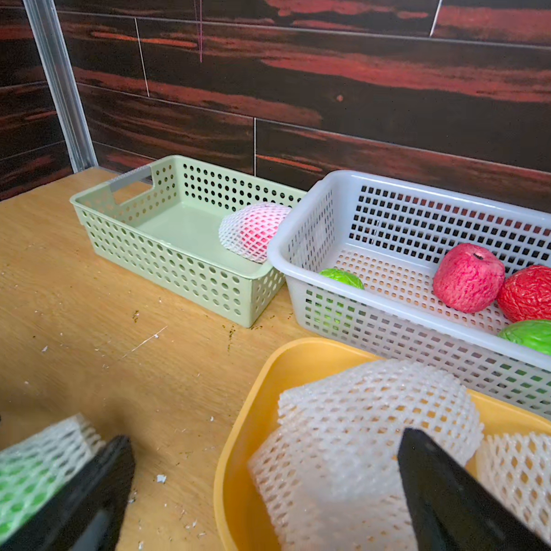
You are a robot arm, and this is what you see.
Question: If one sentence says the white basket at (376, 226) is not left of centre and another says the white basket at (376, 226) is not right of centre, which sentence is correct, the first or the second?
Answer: The first.

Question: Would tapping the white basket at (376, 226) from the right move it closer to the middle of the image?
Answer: Yes.

